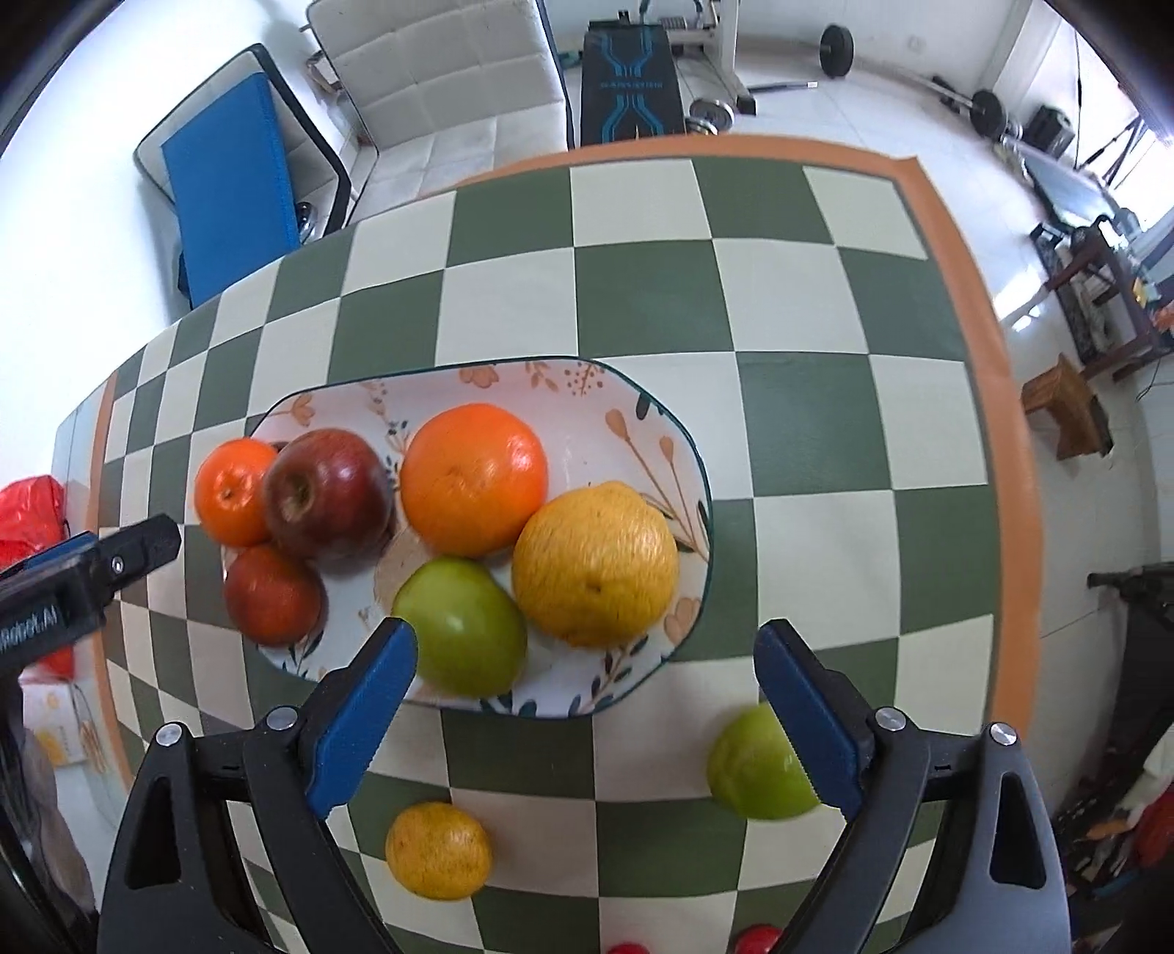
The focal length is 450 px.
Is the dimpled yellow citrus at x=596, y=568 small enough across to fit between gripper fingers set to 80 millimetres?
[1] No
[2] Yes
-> [2]
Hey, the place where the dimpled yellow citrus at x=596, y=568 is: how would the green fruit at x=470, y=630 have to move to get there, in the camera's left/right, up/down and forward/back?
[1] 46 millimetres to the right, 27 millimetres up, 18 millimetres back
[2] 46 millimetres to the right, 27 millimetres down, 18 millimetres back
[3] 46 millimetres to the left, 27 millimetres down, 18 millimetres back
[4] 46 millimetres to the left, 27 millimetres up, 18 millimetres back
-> [1]
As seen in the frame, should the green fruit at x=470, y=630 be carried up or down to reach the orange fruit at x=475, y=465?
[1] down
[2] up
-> [2]
